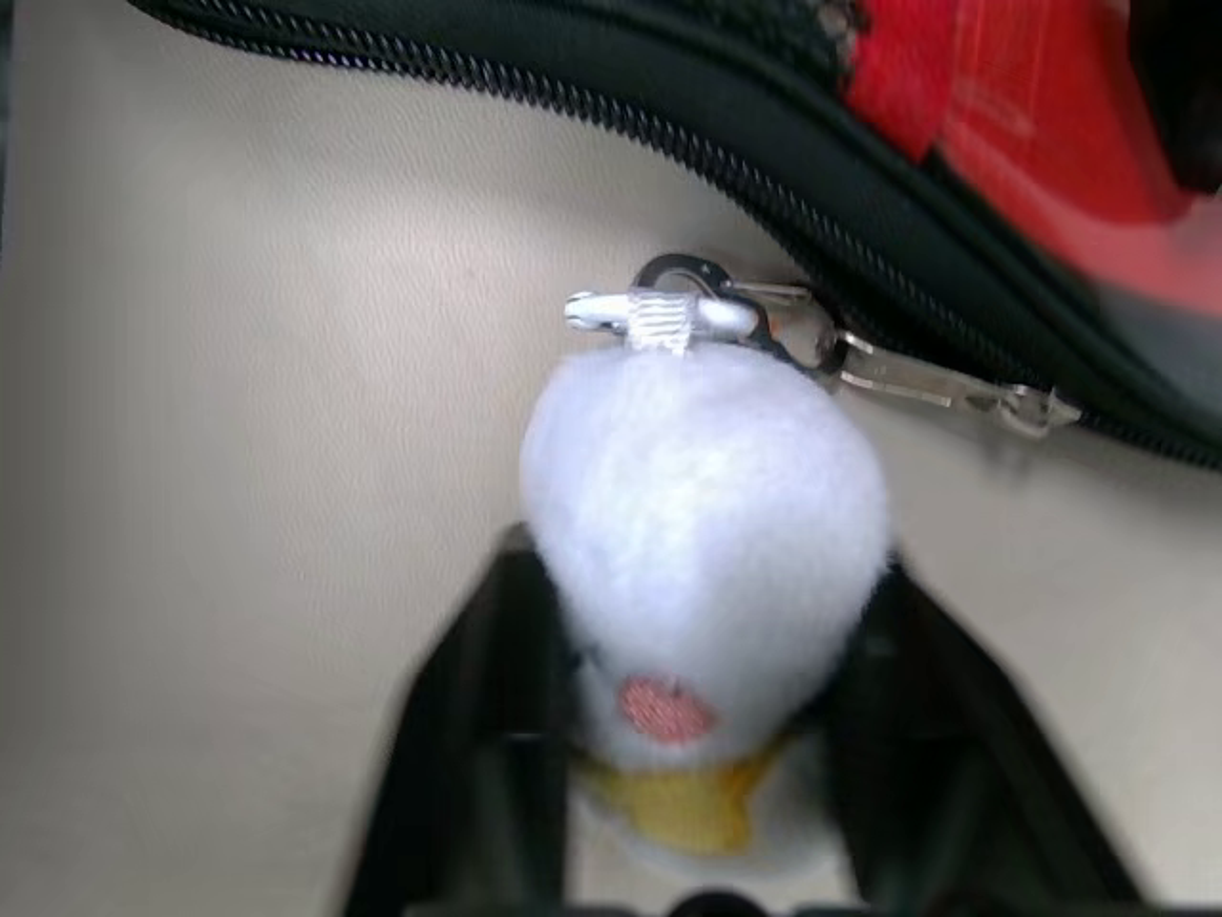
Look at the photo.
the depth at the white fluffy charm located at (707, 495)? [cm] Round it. about 7 centimeters
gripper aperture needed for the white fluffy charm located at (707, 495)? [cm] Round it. about 3 centimeters
